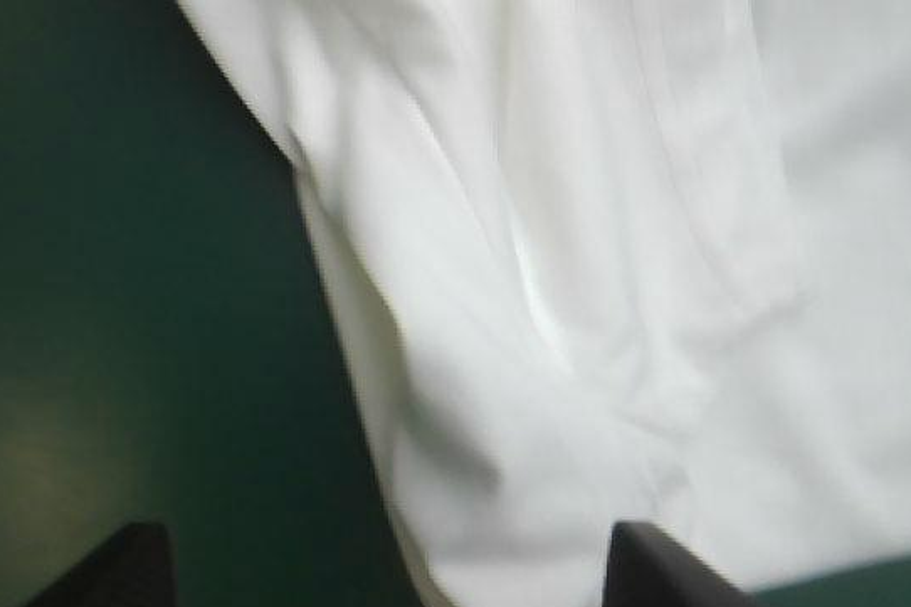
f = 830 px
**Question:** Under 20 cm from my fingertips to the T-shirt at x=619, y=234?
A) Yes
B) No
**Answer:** A) Yes

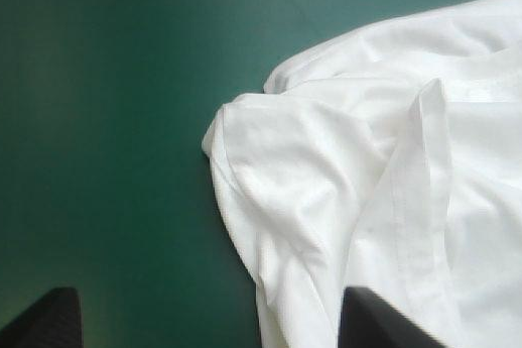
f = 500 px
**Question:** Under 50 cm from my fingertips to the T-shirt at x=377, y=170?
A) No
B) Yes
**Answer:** B) Yes

